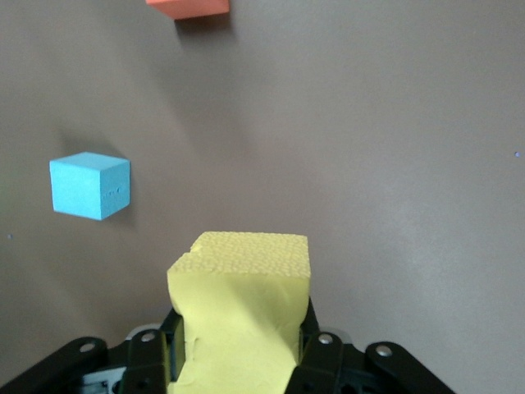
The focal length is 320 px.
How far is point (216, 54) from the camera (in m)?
0.342
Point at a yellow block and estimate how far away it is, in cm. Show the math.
Location: (239, 289)
Opposite edges: (179, 313), (305, 313)
Apparent span = 305 - 179 = 126 px
Real span ~ 5.3 cm
Depth = focal length * real span / apparent span = 320 * 5.3 / 126 = 13.5 cm
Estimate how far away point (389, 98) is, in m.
0.330
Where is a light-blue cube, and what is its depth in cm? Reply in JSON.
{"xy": [90, 182], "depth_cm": 34.4}
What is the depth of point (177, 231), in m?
0.415
